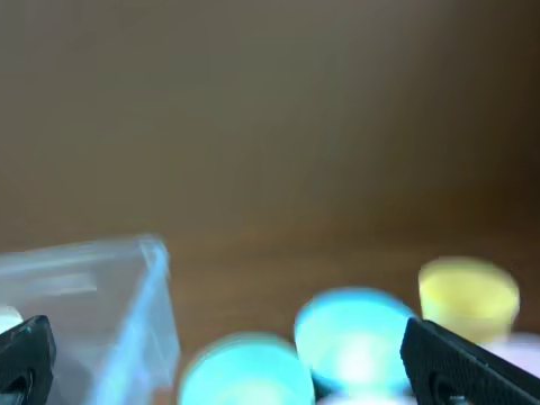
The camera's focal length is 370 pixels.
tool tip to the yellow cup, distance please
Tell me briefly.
Looks like 35.6 cm.

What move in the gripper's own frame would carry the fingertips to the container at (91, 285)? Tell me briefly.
Shift 16.9 cm left, 18.9 cm down and 26.6 cm forward.

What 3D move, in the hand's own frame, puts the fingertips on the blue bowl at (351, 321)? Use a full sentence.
The gripper should go 12.5 cm right, 21.9 cm down and 24.3 cm forward.

